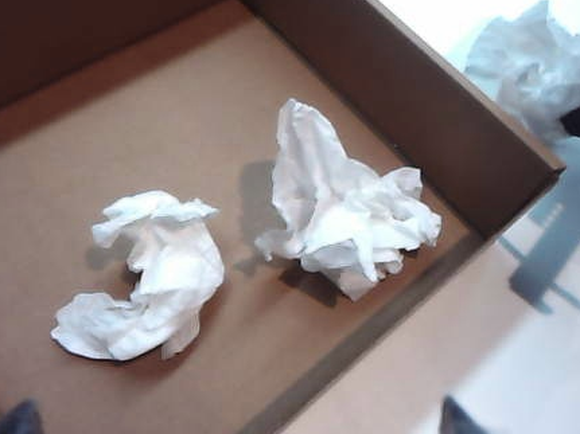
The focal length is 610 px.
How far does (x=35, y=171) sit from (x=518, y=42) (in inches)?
9.59

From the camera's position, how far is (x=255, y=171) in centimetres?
27.2

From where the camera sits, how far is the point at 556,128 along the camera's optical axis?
11.20 inches

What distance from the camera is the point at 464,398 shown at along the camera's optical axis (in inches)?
9.51

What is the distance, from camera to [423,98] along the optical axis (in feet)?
0.822

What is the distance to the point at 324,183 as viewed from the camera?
22.8 centimetres

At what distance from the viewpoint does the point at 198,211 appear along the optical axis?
0.750 feet

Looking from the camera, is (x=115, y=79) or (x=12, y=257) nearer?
(x=12, y=257)

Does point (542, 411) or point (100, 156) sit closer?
point (542, 411)

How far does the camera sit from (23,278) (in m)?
0.239

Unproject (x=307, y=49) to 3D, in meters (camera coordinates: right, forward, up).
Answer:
(0.009, 0.296, 0.083)

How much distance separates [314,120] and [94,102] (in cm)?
10.9

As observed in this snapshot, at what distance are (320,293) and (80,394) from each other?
9.7 centimetres

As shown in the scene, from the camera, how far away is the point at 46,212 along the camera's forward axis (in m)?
0.252

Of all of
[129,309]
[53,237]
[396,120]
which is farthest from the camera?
[396,120]

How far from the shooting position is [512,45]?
1.031ft

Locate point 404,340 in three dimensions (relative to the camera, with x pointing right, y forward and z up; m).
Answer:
(0.046, 0.249, -0.050)

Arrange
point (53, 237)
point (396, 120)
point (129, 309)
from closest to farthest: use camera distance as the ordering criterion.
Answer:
point (129, 309), point (53, 237), point (396, 120)

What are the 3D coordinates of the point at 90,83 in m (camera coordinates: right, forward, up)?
(-0.092, 0.281, 0.062)

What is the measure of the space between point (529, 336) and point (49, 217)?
0.203 m

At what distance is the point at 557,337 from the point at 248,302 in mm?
129

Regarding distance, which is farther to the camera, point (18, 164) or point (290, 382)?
point (18, 164)

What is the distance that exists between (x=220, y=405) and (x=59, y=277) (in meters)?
0.079
